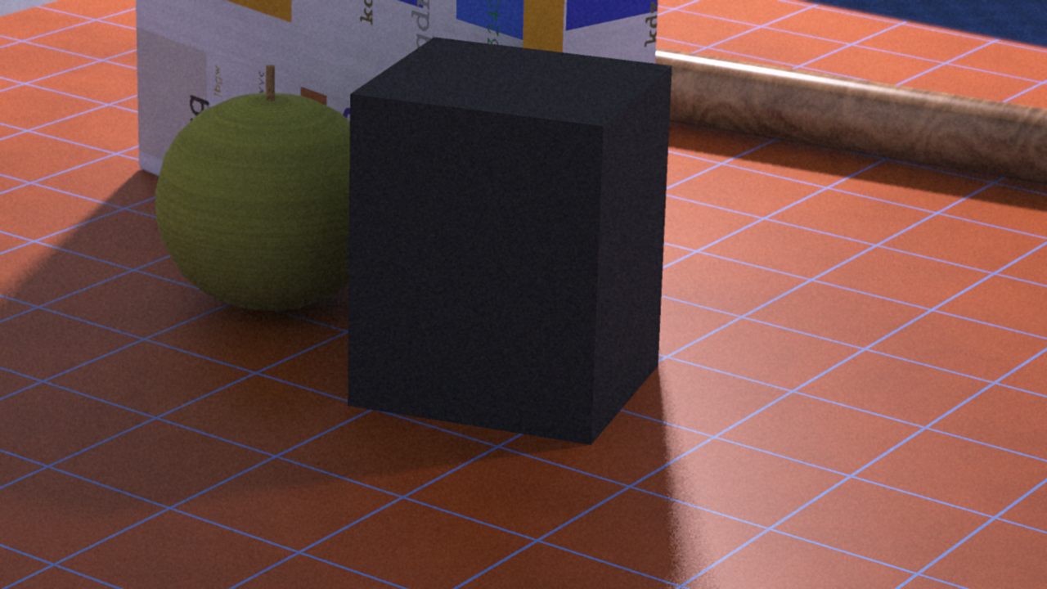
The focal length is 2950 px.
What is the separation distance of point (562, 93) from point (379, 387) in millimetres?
93

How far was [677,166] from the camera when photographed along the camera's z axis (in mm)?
1000

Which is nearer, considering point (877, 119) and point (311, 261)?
point (311, 261)

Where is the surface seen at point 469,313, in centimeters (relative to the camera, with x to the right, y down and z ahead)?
(-1.4, 0.5, 77.3)

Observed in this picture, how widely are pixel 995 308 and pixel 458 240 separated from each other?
0.19 m

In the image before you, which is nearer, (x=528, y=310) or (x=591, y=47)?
(x=528, y=310)

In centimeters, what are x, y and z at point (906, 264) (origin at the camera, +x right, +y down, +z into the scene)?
(11.9, -0.9, 91.3)

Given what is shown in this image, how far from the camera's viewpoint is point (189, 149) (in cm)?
83.7

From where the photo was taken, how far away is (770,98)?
1.02 meters

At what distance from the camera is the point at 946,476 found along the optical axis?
760 mm

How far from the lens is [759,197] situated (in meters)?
0.97

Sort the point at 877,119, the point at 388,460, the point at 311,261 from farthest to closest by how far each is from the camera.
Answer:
the point at 877,119, the point at 311,261, the point at 388,460

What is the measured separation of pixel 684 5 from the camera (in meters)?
1.20

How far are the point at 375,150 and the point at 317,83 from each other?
137 mm

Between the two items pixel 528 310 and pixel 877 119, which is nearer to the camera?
pixel 528 310

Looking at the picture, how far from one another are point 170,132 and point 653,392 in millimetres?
230

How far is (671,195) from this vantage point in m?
0.97

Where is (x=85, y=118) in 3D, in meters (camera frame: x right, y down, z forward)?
(-0.153, -0.062, 1.034)

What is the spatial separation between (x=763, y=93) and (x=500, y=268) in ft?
0.90

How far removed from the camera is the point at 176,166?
0.84 meters

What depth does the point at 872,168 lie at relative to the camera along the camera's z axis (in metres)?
1.00

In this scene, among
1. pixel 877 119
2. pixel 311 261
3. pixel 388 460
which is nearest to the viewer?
pixel 388 460

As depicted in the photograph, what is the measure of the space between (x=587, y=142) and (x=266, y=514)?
0.12 m
